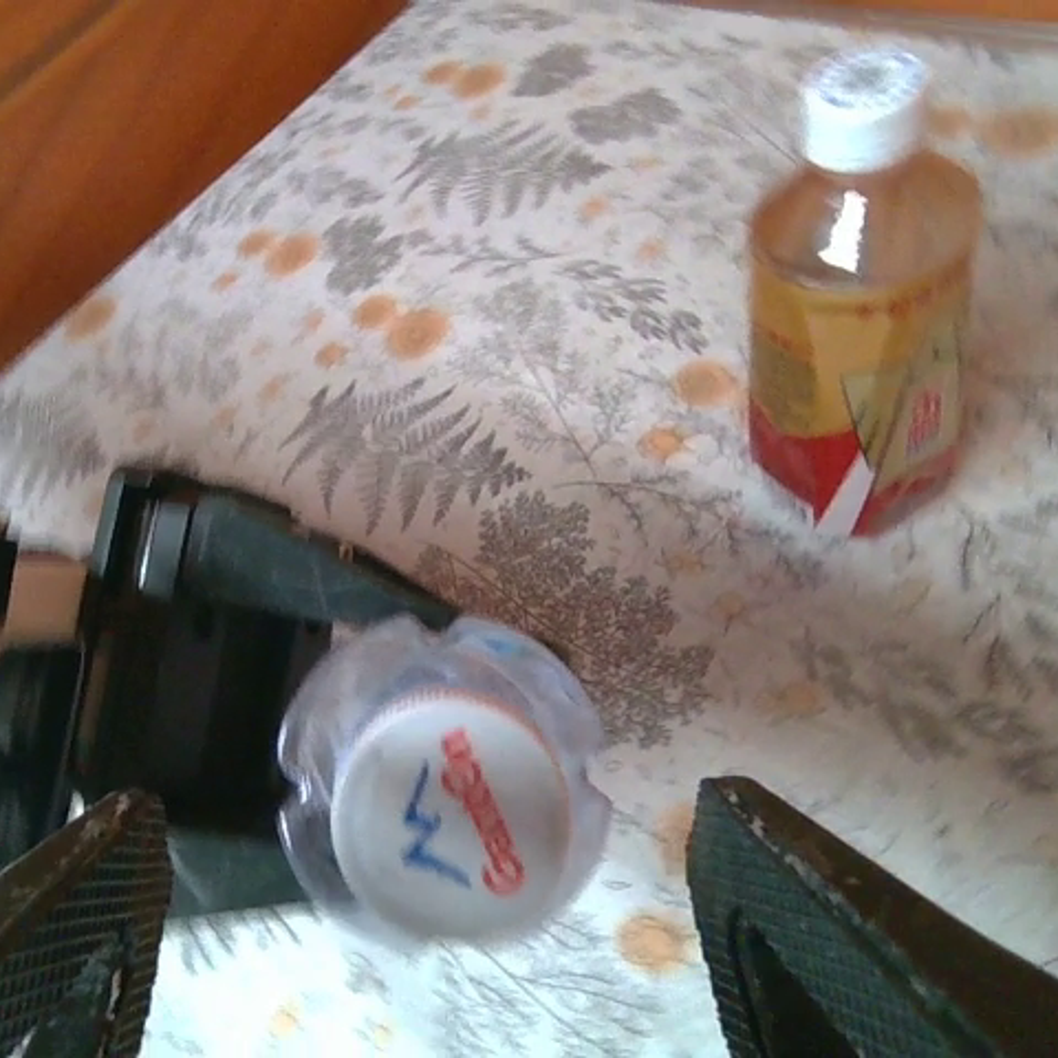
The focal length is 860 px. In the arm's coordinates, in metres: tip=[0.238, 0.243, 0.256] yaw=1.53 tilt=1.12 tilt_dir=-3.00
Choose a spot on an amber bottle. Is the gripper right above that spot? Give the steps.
Amber bottle: at (862, 309)
Where the gripper would land: (475, 860)
Offset right in the picture ≈ 0.098 m
Offset up in the picture ≈ 0.171 m
Picture right, in the arm's axes = (cos(yaw), sin(yaw)) = (cos(1.53), sin(1.53)) = (0.041, 0.999)
Picture up, in the arm's axes = (-sin(yaw), cos(yaw)) = (-0.999, 0.041)
Move = offset right · picture right + offset up · picture up = 0.098 · (0.041, 0.999) + 0.171 · (-0.999, 0.041) = (-0.167, 0.105) m
Goal = tip + move = (0.238, 0.243) + (-0.167, 0.105) = (0.071, 0.348) m
Length of the move = √((-0.167)² + 0.105²) = 0.197 m
Lined up (within 0.02 m)? 0.197 ≥ 0.02, so no
